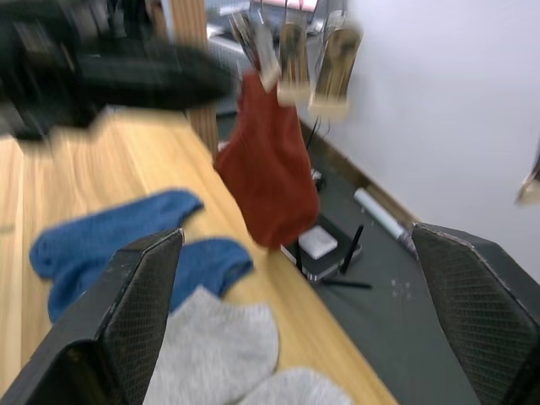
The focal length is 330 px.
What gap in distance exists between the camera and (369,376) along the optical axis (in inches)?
10.31

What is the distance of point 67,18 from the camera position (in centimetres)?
12.0

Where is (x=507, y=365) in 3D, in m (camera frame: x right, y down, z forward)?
(0.045, 0.032, 0.063)

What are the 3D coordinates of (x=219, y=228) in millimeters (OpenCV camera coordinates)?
(-59, 31, 378)

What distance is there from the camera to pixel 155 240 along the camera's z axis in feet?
0.290

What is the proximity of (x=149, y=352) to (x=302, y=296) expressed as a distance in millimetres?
253

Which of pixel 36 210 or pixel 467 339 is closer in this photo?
pixel 467 339

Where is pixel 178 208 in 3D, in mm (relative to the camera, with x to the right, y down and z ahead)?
(-109, 9, 389)

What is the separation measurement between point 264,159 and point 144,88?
0.449ft

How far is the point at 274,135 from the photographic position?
252 mm

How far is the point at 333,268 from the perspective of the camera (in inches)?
41.55

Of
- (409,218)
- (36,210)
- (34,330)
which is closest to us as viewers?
(34,330)

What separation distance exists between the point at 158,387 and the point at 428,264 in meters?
0.235

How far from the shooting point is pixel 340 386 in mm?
255

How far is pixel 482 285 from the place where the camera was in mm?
70

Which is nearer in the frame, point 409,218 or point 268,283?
point 268,283

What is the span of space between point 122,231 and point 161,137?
211 mm

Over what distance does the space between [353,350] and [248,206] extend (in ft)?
0.499

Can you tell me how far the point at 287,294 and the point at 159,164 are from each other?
0.274 metres

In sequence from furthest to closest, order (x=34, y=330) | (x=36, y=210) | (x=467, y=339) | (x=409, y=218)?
(x=409, y=218) > (x=36, y=210) > (x=34, y=330) > (x=467, y=339)

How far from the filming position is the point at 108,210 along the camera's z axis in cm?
39.1

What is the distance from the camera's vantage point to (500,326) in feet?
0.212

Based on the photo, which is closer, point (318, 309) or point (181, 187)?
point (318, 309)
